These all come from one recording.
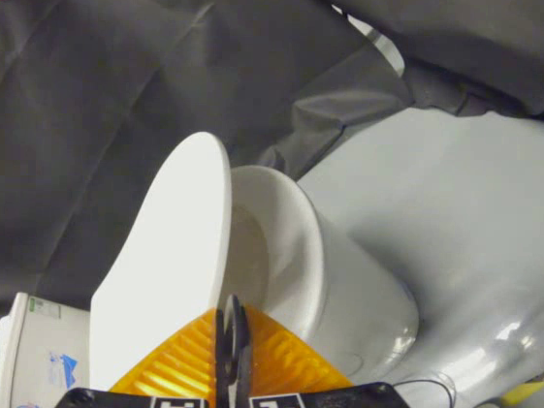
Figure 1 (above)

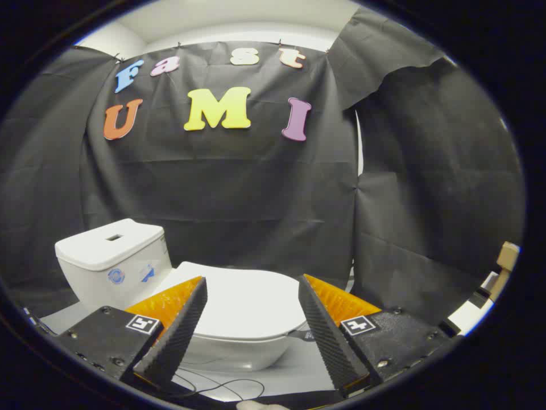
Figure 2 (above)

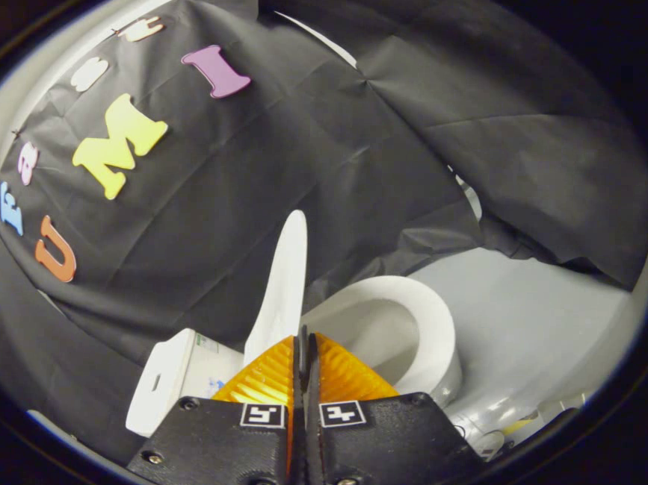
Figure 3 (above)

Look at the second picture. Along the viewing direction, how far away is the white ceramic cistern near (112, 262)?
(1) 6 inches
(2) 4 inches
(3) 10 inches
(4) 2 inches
3
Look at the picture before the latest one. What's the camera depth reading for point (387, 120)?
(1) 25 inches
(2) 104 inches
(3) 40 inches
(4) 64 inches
1
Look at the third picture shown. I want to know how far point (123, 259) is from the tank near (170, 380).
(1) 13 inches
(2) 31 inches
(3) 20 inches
2
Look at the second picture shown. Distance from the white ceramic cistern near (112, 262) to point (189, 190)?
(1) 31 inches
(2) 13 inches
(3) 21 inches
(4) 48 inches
1
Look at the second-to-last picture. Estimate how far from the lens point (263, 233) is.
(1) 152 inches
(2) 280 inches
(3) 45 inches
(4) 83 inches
3
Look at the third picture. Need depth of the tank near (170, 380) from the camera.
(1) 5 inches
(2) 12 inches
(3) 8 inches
2
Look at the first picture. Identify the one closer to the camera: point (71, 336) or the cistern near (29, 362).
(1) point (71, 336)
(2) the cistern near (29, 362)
2
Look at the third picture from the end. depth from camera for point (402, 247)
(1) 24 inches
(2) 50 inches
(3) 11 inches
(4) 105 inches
1
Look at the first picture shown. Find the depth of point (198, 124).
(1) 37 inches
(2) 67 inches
1
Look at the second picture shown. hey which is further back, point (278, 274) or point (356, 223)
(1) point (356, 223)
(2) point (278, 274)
1
